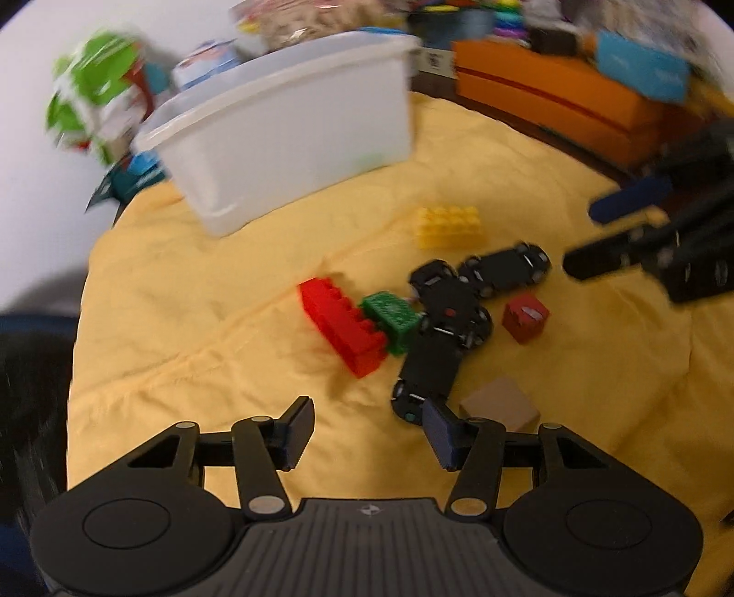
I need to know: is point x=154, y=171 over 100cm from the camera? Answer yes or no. no
